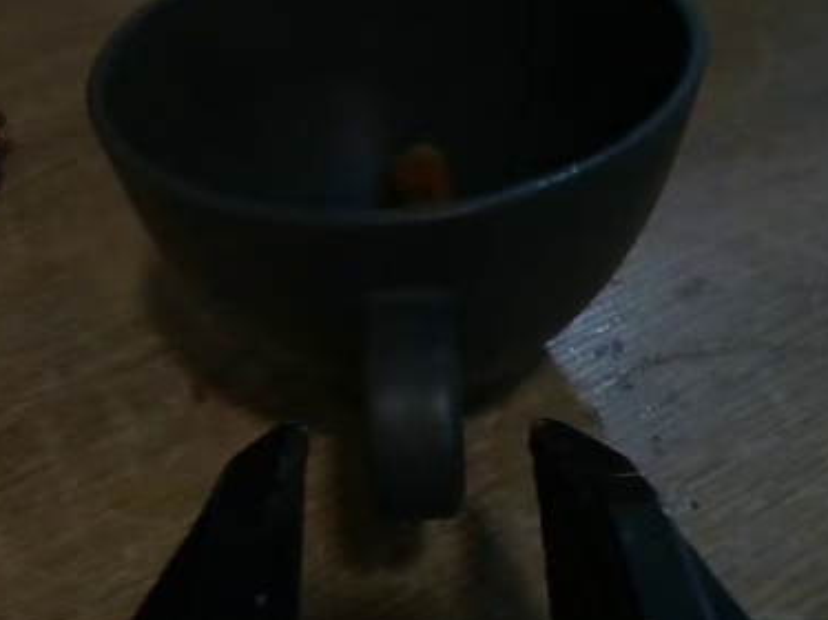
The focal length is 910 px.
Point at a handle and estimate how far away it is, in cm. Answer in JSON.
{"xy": [410, 417], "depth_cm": 10.6}
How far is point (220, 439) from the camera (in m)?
0.176
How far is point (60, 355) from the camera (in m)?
0.197
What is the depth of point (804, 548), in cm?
14.3
